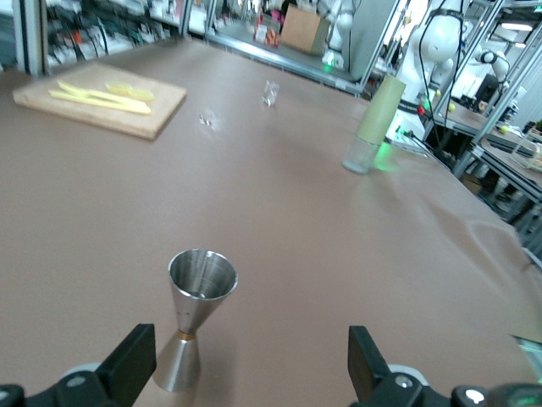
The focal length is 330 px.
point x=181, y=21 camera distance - 167 cm
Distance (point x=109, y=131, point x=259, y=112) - 50 cm
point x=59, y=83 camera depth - 65 cm
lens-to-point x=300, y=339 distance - 35 cm
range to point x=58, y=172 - 45 cm
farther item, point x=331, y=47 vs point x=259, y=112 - point x=331, y=47
